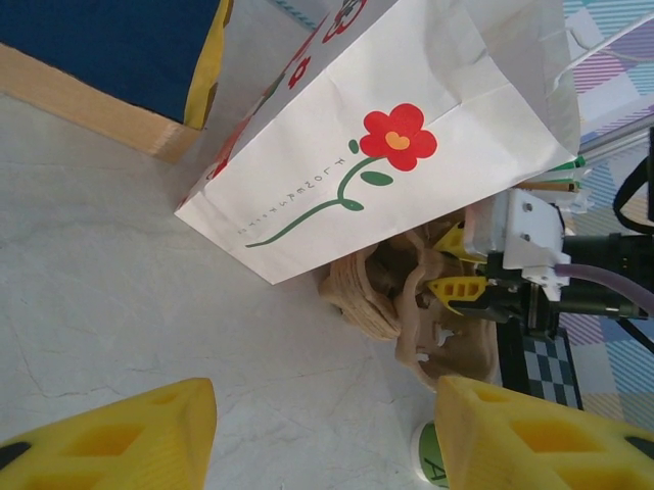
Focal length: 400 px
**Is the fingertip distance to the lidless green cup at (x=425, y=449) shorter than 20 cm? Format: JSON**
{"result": false}

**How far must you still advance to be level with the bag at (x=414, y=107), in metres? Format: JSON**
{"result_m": 0.139}

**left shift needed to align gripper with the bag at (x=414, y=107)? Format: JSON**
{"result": false}

